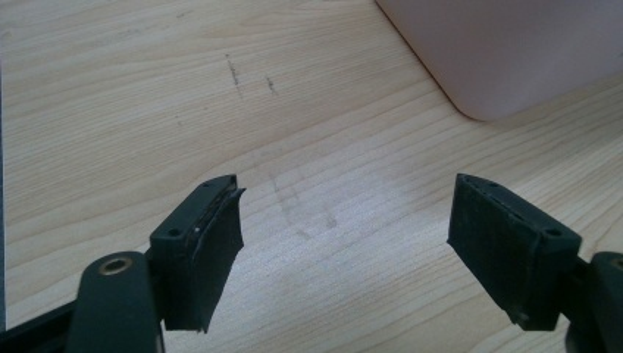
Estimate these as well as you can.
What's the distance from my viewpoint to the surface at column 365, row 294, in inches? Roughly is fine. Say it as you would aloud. Six inches
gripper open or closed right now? It's open, with a wide gap between the fingers.
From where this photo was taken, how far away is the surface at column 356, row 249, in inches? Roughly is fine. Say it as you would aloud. Seven inches
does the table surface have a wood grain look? Yes, it has a light wood grain.
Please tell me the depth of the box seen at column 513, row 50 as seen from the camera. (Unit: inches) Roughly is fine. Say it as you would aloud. Six inches
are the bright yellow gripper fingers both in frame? Both fingers are in frame, but they're black, not yellow.
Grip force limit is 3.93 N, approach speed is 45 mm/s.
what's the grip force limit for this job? 3.93 N
